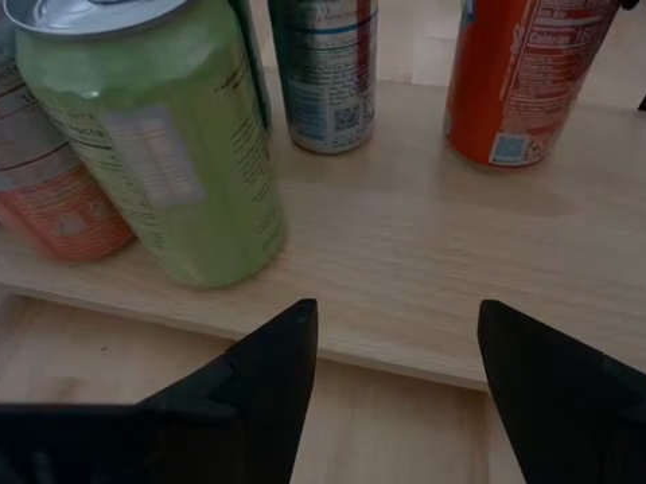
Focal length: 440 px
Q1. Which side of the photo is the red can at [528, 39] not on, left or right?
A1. left

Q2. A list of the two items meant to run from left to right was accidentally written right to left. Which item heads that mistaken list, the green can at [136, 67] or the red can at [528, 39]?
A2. the red can

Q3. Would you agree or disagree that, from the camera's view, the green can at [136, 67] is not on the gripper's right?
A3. agree

